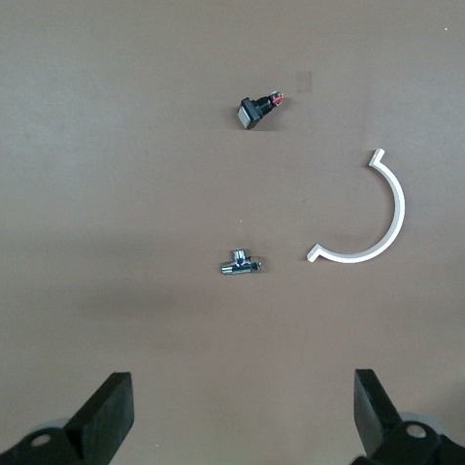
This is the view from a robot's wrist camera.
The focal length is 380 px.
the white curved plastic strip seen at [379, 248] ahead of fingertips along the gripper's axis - 40.7 cm.
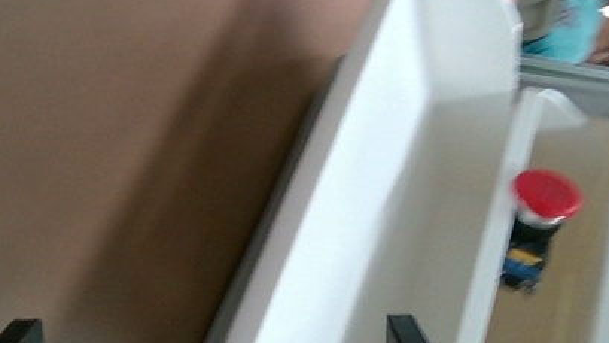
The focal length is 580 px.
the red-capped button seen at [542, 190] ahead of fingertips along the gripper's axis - 18.0 cm.
